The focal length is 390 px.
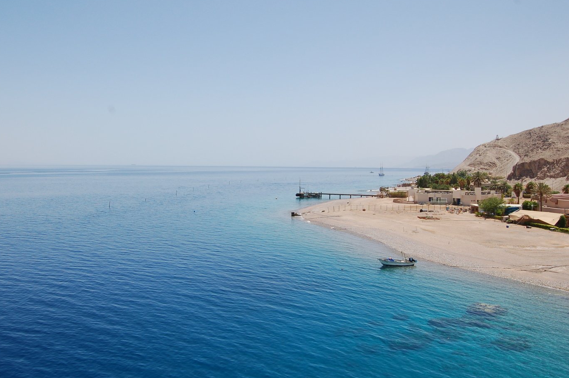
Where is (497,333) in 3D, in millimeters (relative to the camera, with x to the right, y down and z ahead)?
(19460, 13273, 36565)

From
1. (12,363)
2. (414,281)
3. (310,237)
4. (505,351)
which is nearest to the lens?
(12,363)

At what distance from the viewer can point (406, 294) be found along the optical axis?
4647 centimetres

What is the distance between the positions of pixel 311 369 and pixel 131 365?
13.4 metres

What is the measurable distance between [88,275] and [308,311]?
29215mm

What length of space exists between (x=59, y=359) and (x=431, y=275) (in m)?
45.3

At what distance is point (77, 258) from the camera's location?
186 feet

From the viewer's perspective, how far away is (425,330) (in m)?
36.6

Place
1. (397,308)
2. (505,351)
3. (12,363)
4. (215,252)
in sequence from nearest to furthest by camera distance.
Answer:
(12,363), (505,351), (397,308), (215,252)

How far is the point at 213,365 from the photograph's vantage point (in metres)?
28.9

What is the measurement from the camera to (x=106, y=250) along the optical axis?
62.5 metres

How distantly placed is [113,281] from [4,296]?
11.0 metres

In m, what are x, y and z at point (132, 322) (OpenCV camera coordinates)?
(-14.02, 12.30, 35.13)

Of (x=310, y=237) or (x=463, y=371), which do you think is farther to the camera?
(x=310, y=237)

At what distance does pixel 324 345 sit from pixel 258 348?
5605mm

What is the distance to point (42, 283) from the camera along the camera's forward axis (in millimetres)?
44628

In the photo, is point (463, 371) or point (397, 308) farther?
point (397, 308)

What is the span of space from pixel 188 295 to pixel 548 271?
4841 centimetres

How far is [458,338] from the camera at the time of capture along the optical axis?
116 feet

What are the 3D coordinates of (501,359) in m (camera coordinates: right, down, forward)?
(17.31, 13.68, 32.07)

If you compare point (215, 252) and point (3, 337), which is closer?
point (3, 337)

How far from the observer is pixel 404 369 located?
1183 inches

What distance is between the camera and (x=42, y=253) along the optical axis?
2326 inches
